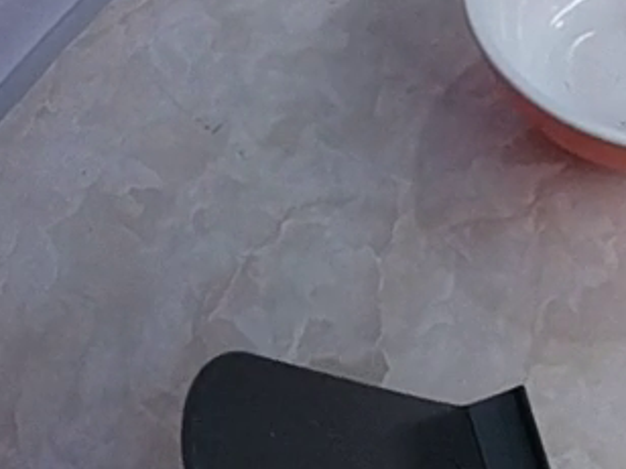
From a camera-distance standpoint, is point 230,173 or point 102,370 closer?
point 102,370

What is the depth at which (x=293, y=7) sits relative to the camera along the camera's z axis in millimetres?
288

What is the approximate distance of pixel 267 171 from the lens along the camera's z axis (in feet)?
0.84

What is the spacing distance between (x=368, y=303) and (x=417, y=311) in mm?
16

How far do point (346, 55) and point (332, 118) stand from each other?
0.095ft

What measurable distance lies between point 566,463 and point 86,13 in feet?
0.94

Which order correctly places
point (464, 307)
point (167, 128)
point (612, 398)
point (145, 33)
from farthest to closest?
point (145, 33)
point (167, 128)
point (464, 307)
point (612, 398)

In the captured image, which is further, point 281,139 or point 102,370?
point 281,139

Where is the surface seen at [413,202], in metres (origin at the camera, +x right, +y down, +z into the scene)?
(0.034, -0.011, 0.240)

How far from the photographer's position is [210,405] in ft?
0.25

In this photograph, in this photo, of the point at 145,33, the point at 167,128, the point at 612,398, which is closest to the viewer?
the point at 612,398

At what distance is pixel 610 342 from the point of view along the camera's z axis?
0.21m

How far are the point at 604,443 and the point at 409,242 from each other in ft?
0.29

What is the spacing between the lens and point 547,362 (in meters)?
0.21

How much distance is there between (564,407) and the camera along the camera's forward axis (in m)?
0.20

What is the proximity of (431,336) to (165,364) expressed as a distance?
0.09 meters

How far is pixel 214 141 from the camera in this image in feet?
0.88

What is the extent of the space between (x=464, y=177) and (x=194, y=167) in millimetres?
99

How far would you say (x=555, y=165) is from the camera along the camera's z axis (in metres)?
0.23

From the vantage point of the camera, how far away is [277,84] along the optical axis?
27.2cm

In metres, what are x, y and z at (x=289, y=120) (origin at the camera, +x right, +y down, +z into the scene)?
(-0.009, -0.042, 0.264)

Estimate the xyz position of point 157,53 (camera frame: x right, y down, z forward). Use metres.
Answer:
(-0.067, -0.075, 0.293)
